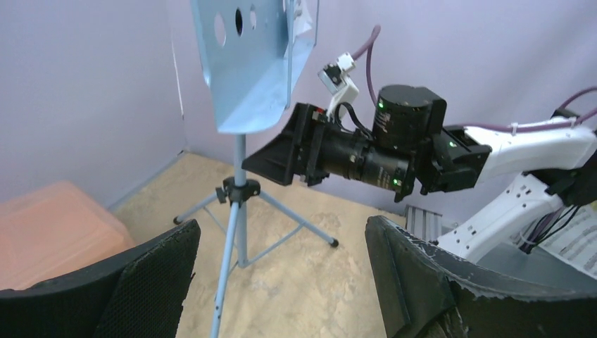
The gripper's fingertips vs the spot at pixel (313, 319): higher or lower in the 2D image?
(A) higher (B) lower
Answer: A
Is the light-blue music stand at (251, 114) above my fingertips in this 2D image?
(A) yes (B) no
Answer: A
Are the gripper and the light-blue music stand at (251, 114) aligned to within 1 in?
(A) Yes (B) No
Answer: B
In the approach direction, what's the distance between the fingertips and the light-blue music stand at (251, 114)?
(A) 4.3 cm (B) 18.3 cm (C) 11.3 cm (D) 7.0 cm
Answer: C
